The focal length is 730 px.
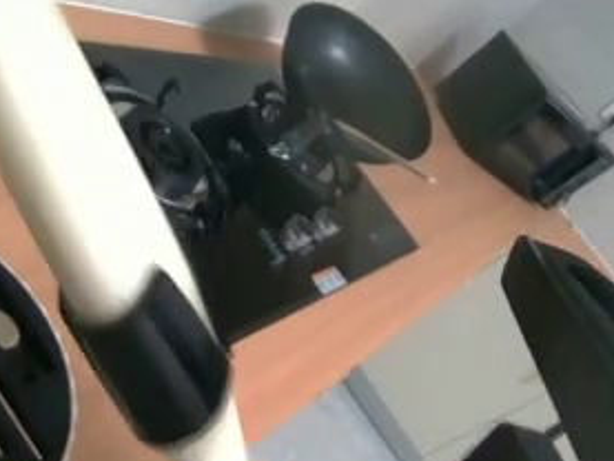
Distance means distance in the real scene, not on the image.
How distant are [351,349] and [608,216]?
5.325 ft

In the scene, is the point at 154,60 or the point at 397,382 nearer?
the point at 154,60

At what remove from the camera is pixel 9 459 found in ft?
0.762

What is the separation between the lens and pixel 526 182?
1990 mm

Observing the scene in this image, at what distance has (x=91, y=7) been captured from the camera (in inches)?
34.55

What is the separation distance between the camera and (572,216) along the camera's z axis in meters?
2.274

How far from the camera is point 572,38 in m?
2.213

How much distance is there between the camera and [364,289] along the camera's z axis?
985mm

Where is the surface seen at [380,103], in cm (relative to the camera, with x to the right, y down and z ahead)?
(10.3, -19.1, 114.3)

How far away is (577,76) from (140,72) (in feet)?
5.507

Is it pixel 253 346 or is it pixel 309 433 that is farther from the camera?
pixel 309 433

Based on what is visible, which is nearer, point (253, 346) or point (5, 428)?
point (5, 428)

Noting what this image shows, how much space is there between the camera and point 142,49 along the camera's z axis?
0.896 m

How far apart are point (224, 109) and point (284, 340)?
0.347m

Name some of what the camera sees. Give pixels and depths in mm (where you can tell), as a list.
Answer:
- black stove (256, 136): 870 mm
- dark pan (355, 80): 1127 mm
- banded handle (80, 180)

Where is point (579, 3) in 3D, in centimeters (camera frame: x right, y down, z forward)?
(73.5, -62.2, 219.1)

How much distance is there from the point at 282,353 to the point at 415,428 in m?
1.468

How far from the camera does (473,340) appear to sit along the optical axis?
6.547ft
